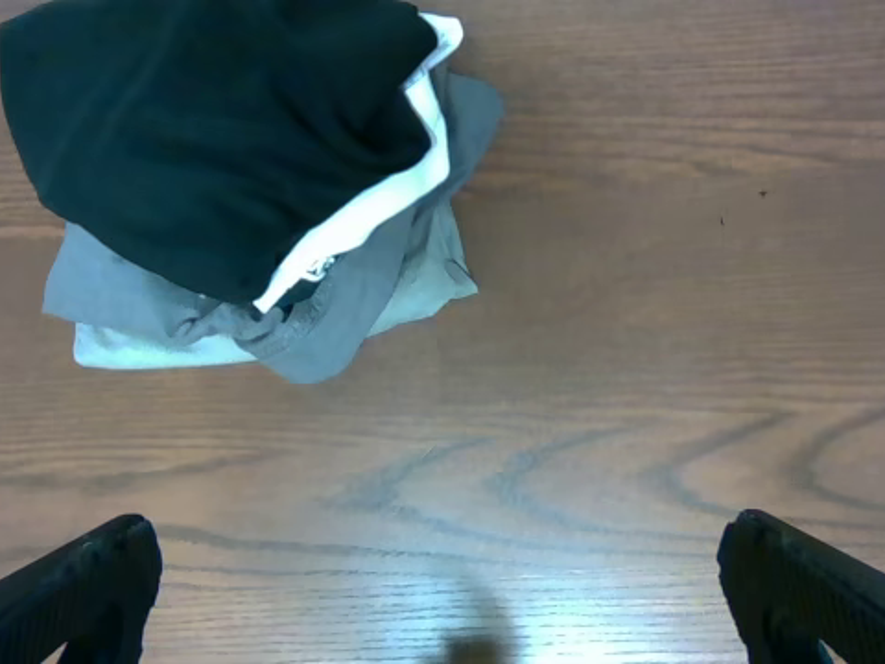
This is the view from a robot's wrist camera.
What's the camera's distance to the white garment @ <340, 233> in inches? roughly 13.7 in
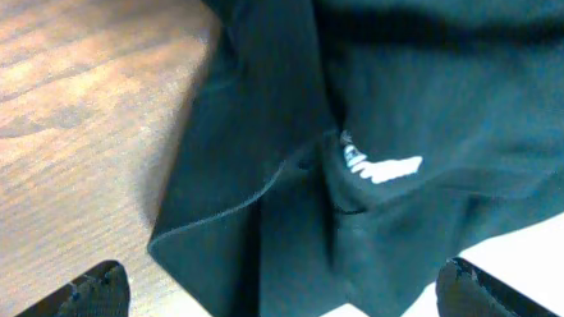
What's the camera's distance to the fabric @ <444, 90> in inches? roughly 7.3 in
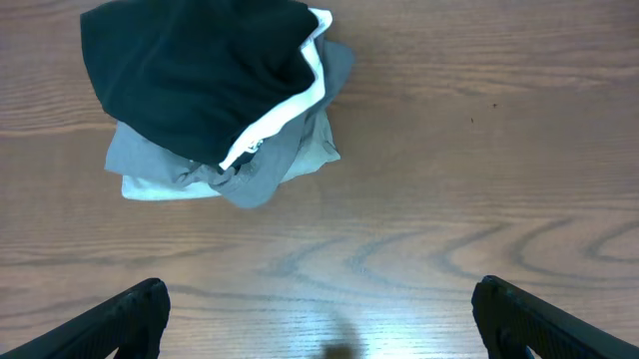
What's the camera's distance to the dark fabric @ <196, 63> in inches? roughly 11.2 in
